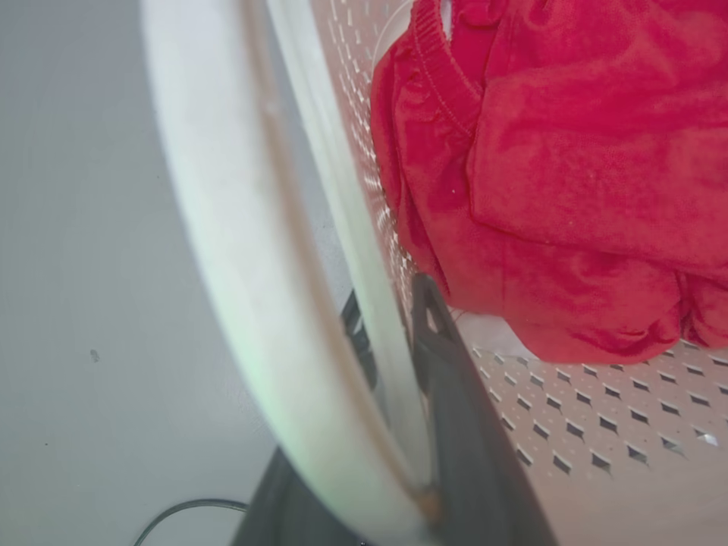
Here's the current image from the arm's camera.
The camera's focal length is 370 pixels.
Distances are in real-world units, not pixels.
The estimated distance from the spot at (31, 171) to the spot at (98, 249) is 5.0 in.
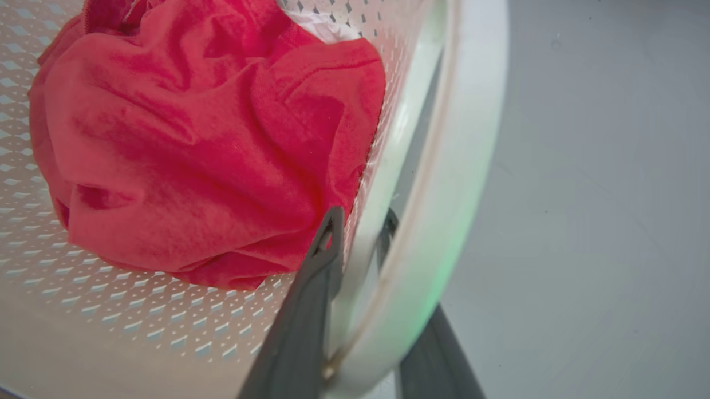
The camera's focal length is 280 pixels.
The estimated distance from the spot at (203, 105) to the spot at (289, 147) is 2.1 in.
